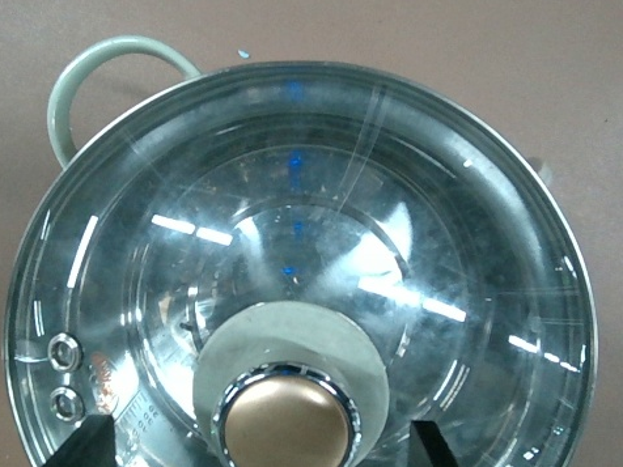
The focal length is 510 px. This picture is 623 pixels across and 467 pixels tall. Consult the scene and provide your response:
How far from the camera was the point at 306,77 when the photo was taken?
19.5 cm

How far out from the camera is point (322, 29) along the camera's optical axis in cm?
32.3

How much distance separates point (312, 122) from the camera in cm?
21.0

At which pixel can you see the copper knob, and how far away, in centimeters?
(288,432), 14.6 centimeters

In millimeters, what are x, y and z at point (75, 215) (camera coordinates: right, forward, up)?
(-96, 203, 7)

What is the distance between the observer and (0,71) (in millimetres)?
324

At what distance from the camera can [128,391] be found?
0.23 metres

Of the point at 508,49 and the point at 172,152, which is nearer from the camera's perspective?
the point at 172,152

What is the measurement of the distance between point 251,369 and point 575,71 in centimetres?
29.0

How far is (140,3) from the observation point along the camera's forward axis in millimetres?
321

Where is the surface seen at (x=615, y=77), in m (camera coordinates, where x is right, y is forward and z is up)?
(0.190, 0.326, 0.097)

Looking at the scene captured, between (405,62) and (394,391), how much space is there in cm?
20.2

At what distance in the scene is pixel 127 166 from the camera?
0.670ft

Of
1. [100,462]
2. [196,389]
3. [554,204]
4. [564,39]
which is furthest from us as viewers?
[564,39]

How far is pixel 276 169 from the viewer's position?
0.756 feet

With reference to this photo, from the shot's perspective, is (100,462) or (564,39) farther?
(564,39)

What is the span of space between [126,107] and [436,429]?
0.28 m

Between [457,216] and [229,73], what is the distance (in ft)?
0.36
